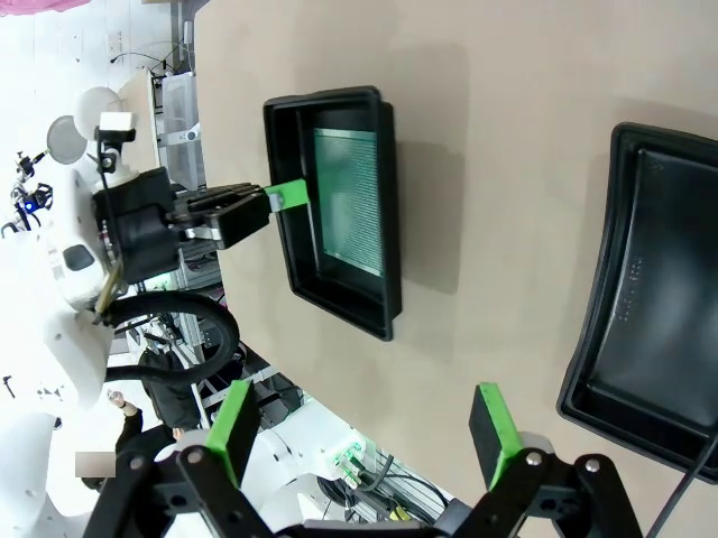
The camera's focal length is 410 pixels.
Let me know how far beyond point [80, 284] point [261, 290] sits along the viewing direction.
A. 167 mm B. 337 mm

B. 337 mm

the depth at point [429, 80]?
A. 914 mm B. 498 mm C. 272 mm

C. 272 mm

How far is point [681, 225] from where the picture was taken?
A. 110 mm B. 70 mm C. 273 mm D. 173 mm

D. 173 mm

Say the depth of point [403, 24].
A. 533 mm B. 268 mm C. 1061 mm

B. 268 mm

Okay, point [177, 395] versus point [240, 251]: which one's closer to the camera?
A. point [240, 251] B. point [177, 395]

A. point [240, 251]

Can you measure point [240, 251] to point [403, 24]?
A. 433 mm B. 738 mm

A. 433 mm

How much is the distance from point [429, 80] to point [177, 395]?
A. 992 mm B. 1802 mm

B. 1802 mm

